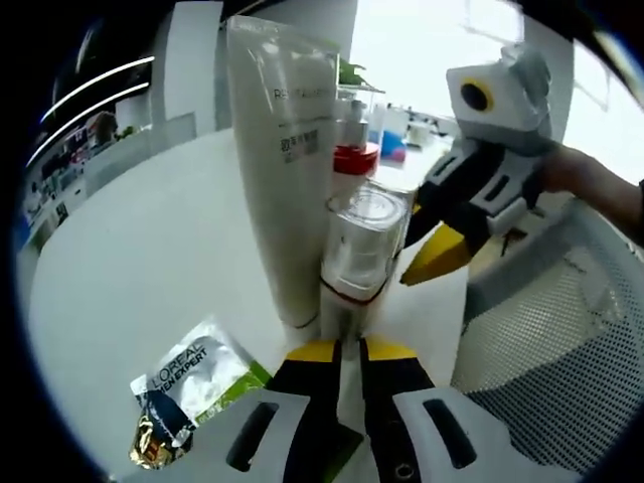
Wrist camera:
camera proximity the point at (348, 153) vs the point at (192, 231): the point at (348, 153)
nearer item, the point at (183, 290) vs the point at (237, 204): the point at (183, 290)
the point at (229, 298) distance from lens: 0.175 meters
